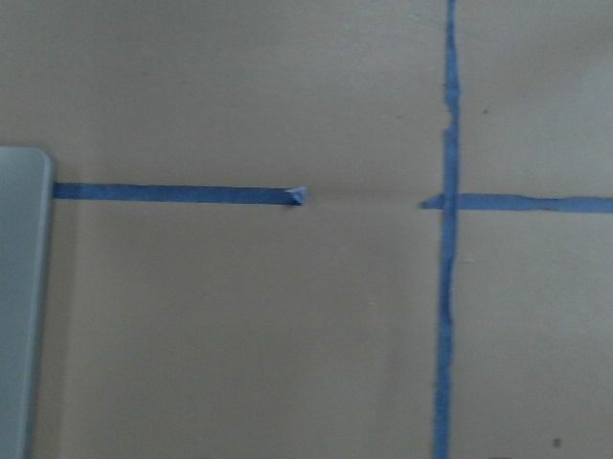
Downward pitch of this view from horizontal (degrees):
87 degrees
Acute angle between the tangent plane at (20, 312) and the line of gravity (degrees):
89 degrees
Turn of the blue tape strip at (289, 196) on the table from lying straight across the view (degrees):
1 degree
